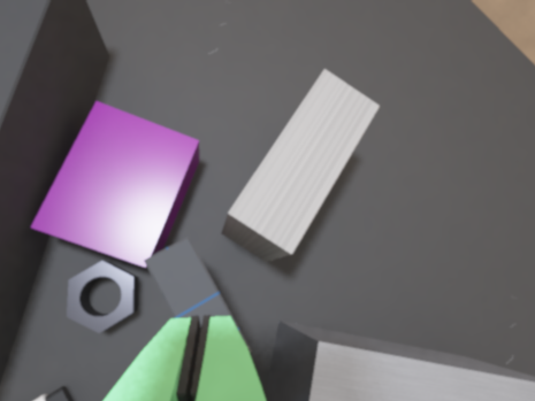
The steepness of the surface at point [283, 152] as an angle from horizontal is 0 degrees.
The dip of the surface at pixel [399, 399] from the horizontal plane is 0 degrees.
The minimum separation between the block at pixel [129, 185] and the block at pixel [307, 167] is 0.029 meters.
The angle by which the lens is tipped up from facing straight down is 16 degrees.
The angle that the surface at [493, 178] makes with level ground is 0 degrees.
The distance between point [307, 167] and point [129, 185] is 0.093 meters.
